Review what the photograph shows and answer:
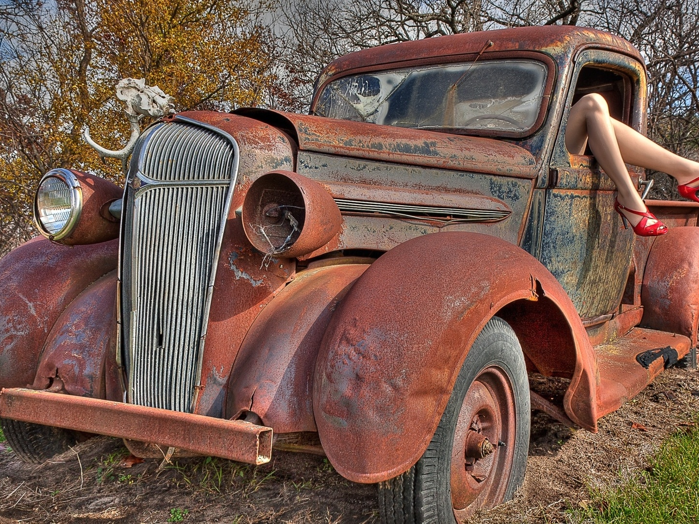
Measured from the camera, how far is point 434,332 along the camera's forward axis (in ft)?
5.75

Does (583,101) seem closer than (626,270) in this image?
Yes

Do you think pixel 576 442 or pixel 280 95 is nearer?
pixel 576 442

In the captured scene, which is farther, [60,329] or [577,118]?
[577,118]

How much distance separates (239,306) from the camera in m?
2.11

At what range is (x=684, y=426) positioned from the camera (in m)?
3.26

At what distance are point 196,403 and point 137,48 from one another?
14834mm

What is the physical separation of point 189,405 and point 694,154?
43.5ft

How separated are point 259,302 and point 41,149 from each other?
1298cm

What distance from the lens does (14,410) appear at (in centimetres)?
217

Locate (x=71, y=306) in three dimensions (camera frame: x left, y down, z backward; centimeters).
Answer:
(116, 18, -258)

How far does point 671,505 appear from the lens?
2272mm

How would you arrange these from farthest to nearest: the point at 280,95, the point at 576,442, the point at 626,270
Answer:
1. the point at 280,95
2. the point at 626,270
3. the point at 576,442

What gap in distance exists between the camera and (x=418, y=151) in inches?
101

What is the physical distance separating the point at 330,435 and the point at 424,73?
2295mm

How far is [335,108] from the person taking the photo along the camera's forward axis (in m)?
3.71

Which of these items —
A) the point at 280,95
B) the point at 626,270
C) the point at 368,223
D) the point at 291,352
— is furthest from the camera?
the point at 280,95

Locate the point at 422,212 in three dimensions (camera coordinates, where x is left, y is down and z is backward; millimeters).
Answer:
(-308, -211, -2573)

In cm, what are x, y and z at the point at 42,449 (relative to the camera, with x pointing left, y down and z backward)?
(134, 82, -273)

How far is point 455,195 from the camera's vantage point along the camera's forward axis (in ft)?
8.72

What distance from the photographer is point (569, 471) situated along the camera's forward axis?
266 cm

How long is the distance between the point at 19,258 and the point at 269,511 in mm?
1641

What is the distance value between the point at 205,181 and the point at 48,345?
3.12 ft
